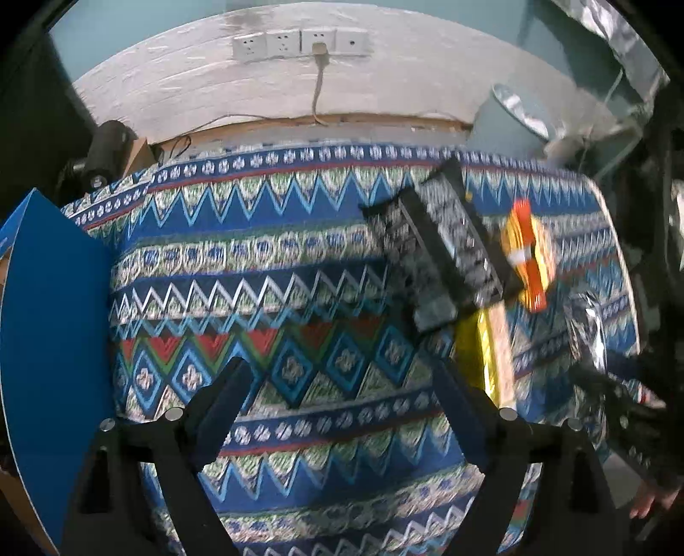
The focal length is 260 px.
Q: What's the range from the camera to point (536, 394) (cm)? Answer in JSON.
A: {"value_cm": 18.2}
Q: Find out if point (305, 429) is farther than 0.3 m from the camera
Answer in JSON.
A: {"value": false}
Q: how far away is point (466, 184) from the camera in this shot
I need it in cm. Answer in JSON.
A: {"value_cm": 21.3}
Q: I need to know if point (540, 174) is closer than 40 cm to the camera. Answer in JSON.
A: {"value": true}
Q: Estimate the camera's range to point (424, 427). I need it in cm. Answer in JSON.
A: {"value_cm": 16.9}
